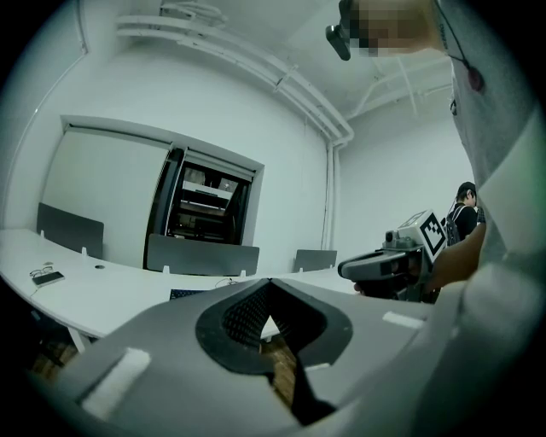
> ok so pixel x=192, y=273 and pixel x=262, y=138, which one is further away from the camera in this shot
Pixel x=262, y=138.
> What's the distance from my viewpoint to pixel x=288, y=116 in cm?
153 centimetres.
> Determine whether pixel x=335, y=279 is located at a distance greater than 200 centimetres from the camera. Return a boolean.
False
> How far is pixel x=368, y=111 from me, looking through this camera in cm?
166 centimetres.
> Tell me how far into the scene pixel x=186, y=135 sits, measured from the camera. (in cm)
82 centimetres.
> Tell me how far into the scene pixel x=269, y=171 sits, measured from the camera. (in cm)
126 centimetres.
